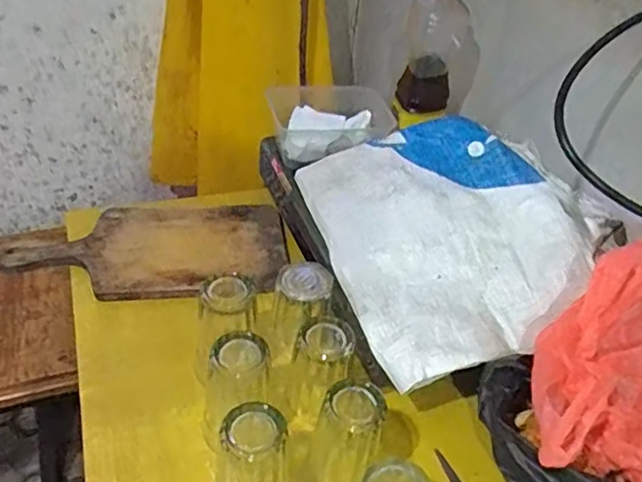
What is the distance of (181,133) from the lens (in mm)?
1169

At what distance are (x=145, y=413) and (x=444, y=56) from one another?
22.77 inches

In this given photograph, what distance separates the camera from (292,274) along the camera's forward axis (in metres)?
0.64

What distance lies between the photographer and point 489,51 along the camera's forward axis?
0.83 metres

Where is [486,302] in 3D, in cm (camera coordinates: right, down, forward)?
(18.0, 6.7, 64.2)

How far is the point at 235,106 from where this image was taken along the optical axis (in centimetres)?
113.3

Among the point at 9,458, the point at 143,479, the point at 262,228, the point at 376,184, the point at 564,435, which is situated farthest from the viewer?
the point at 9,458

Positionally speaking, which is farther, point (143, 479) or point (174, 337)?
point (174, 337)

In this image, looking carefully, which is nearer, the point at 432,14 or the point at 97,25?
the point at 432,14

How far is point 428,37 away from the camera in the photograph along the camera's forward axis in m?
0.76

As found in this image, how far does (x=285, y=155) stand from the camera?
843 millimetres

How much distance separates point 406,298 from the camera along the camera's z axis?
642 mm

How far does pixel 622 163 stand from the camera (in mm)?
650

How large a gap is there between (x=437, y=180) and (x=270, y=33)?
47.4cm

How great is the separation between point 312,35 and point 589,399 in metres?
0.79

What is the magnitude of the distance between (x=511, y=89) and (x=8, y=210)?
1.03 m

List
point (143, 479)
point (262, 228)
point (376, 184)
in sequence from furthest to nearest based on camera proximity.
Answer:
1. point (262, 228)
2. point (376, 184)
3. point (143, 479)

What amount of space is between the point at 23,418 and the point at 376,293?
1.13 metres

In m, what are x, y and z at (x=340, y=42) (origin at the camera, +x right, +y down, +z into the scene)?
(0.041, -0.418, 1.242)

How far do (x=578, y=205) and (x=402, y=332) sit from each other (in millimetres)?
265

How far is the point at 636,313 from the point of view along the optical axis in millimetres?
581

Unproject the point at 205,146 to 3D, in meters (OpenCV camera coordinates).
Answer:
(-0.233, -0.191, 1.188)

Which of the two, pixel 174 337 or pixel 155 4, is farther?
pixel 155 4
